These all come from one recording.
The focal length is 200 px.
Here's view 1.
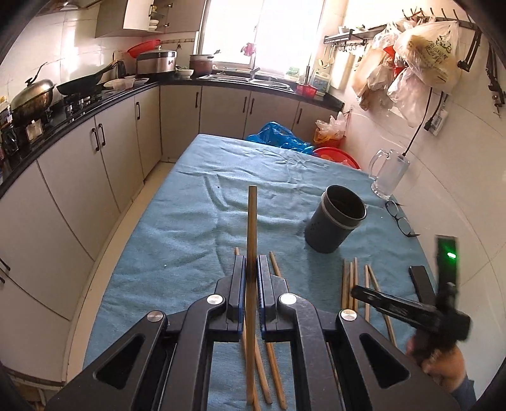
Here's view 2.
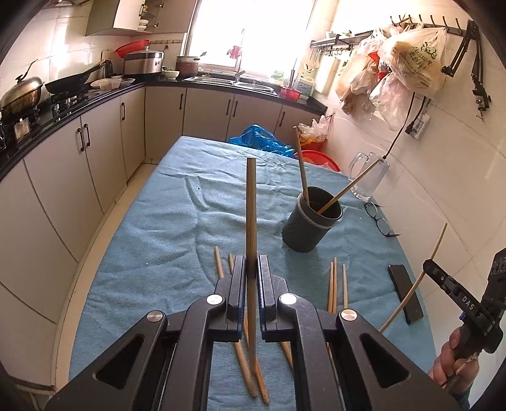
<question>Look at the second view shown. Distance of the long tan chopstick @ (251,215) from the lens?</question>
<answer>116 mm</answer>
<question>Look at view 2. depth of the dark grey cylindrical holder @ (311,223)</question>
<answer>300 mm</answer>
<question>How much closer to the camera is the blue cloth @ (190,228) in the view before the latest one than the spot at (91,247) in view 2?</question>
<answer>567 mm</answer>
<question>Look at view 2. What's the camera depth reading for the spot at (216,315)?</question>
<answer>73 mm</answer>
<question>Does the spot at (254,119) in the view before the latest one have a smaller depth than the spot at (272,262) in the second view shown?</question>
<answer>Nope</answer>
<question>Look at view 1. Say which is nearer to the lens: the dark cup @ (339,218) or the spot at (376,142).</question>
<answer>The dark cup @ (339,218)</answer>
